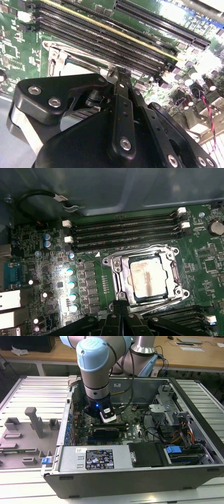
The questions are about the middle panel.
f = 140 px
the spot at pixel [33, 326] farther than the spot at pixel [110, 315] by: 39 mm
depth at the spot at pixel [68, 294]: 165 mm
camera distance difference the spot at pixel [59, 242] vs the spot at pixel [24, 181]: 64 mm
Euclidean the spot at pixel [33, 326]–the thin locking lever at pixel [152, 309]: 140 mm
